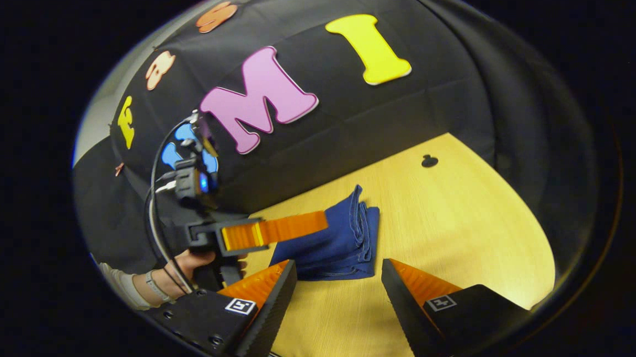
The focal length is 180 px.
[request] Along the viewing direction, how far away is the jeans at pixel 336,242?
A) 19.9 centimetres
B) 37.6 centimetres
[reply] B
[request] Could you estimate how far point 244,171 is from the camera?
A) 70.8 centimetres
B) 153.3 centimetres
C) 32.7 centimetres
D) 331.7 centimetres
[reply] A
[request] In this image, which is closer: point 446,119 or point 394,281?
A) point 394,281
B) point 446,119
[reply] A
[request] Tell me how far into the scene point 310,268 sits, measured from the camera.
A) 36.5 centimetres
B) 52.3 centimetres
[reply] A
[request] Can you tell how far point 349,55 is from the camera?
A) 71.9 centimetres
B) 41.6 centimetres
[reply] B
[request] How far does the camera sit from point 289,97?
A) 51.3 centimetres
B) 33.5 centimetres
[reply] A
